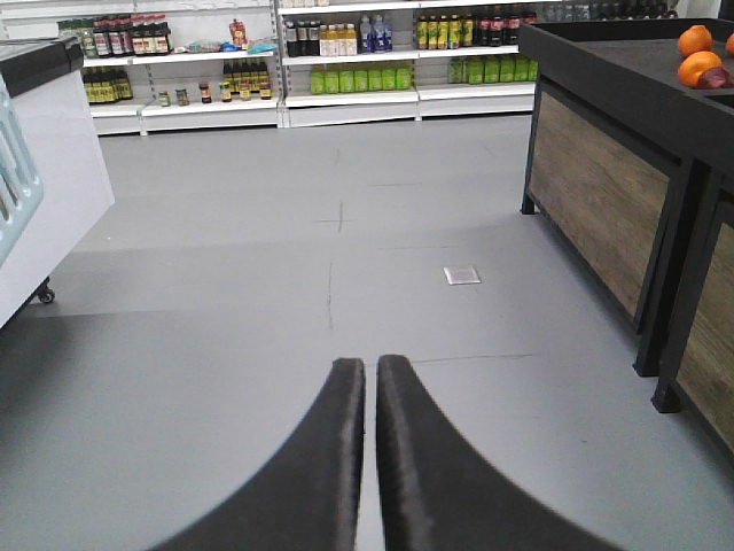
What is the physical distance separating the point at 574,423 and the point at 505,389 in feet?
0.62

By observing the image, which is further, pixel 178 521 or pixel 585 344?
pixel 585 344

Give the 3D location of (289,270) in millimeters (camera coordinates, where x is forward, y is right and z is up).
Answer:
(2154, -283, -48)

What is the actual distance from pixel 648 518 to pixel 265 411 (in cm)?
90.5

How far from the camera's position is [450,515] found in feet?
0.21

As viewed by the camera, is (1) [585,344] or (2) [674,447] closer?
(2) [674,447]

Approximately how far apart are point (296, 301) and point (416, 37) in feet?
8.87

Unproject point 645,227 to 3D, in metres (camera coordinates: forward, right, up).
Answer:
(1.462, 0.718, 0.076)

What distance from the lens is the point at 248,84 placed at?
155.80 inches

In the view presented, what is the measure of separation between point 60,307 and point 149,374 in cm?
58.6

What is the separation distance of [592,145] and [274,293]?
1.15 meters

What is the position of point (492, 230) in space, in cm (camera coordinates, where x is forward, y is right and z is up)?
(238.5, 53.9, 11.5)

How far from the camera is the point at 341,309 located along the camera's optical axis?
1.90m

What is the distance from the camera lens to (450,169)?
3.06 metres

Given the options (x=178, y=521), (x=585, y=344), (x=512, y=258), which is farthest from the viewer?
(x=512, y=258)

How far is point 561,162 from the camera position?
2.04 meters

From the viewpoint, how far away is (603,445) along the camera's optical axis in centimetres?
133.5

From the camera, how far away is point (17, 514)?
1241 millimetres

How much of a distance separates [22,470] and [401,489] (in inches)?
62.33

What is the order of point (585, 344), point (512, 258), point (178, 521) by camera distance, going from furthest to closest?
point (512, 258) > point (585, 344) > point (178, 521)

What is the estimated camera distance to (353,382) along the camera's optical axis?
10.5 centimetres

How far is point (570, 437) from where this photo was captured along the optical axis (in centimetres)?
136.1

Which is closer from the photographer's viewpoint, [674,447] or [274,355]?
[674,447]
